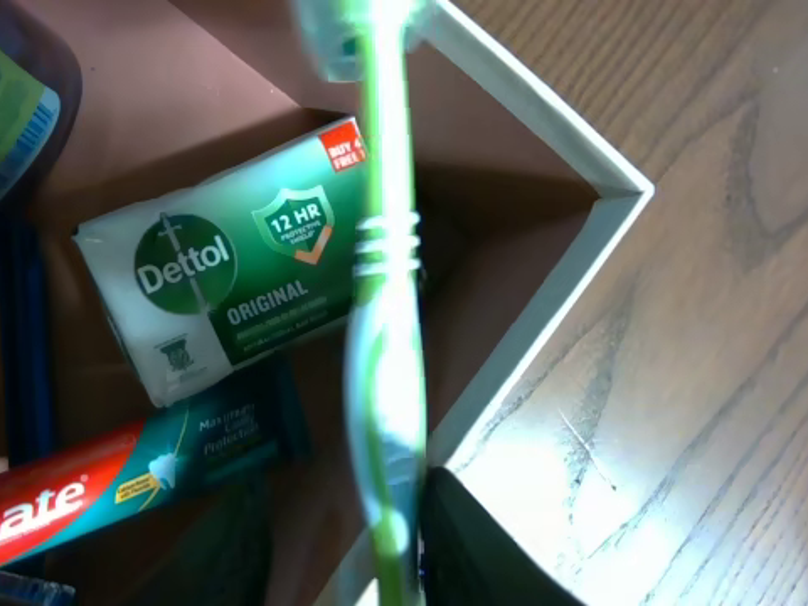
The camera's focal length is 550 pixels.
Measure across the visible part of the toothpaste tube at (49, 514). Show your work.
True size ≈ 2.1 cm
Endpoints: (31, 466), (60, 543)
Size in the image = √((60 − 31)² + (543 − 466)²) = 82 px
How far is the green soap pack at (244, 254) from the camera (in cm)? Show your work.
True size ≈ 5.0 cm
Endpoints: (214, 178), (281, 345)
Size in the image = √((281 − 214)² + (345 − 178)²) = 180 px
Distance = focal length × true size ÷ size in the image = 550 × 5.0 ÷ 180 = 15.3 cm
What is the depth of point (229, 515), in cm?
7.5
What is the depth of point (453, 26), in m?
0.095
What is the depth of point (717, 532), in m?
0.206
